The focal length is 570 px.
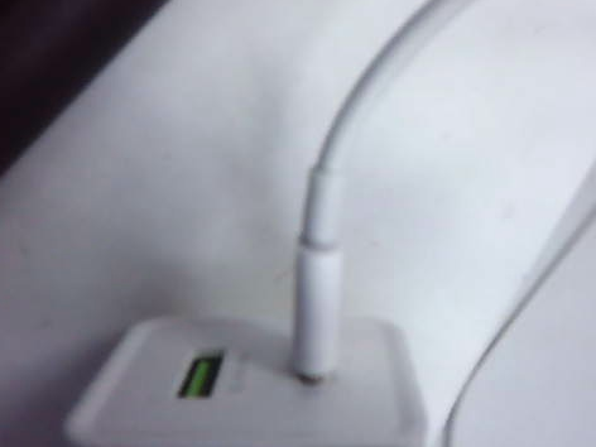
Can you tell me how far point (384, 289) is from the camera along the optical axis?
4.17 inches

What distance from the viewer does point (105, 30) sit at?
0.225 feet

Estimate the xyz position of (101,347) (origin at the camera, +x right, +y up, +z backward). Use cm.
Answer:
(-3.2, -2.0, -9.5)

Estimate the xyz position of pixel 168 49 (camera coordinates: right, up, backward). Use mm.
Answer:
(-19, 25, -86)

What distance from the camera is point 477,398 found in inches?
7.17

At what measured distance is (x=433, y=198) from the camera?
104 millimetres

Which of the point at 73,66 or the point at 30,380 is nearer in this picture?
the point at 73,66

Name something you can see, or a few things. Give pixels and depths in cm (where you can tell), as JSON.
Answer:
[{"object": "white plug", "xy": [316, 316], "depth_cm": 7.7}, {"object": "green port", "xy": [201, 378]}]

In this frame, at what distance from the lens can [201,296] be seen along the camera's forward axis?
0.096 m

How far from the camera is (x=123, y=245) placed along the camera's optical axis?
91mm

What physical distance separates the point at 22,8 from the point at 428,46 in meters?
0.061

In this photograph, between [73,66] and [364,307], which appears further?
[364,307]

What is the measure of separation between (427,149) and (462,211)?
0.014m

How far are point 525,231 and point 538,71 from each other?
0.030 metres

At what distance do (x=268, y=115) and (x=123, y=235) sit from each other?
2.9 centimetres

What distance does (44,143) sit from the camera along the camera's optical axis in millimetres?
85

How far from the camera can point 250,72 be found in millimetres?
90
